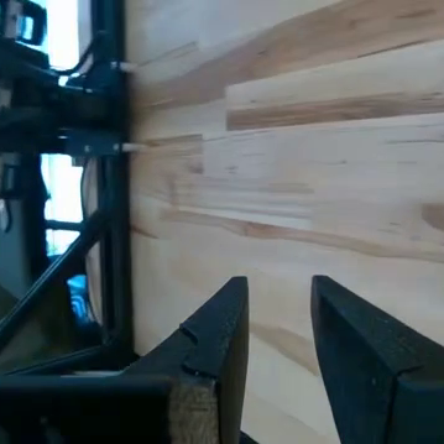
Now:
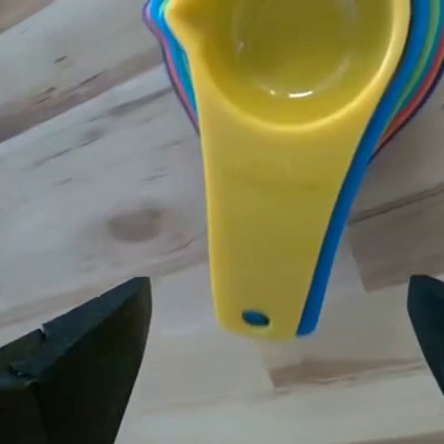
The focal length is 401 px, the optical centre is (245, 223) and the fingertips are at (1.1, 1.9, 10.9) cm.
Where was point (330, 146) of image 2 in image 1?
out of view
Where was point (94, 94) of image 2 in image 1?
out of view
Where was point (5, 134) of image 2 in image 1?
[384, 113]
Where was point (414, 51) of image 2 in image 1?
out of view
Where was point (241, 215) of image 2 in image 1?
out of view
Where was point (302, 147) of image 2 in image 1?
out of view
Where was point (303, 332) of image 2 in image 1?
out of view
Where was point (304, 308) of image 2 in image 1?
out of view
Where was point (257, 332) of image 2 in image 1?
out of view
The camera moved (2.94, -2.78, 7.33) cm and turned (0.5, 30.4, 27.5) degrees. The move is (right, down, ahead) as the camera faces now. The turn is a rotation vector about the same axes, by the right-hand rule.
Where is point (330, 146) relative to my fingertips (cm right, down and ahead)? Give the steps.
Match in image 1: out of view, so can't triangulate
Estimated depth ≈ 10.4 cm
Right of the camera = (x − centre x) × depth ÷ focal length = (330 − 245) × 10.4 ÷ 401 = 2.2 cm
Down from the camera = (y − centre y) × depth ÷ focal length = (146 − 223) × 10.4 ÷ 401 = -2.0 cm
Offset = (right, down, depth) − fingertips = (2.2, -2.0, 10.4) − (1.1, 1.9, 10.9) = (1.1, -3.9, -0.5) cm
Between the fingers? no
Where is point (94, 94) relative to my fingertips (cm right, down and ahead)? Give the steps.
Match in image 1: out of view, so can't triangulate
Estimated depth ≈ 19.2 cm
Right of the camera = (x − centre x) × depth ÷ focal length = (94 − 245) × 19.2 ÷ 401 = -7.2 cm
Down from the camera = (y − centre y) × depth ÷ focal length = (94 − 223) × 19.2 ÷ 401 = -6.2 cm
Offset = (right, down, depth) − fingertips = (-7.2, -6.2, 19.2) − (1.1, 1.9, 10.9) = (-8.3, -8.1, 8.3) cm
Between the fingers? no
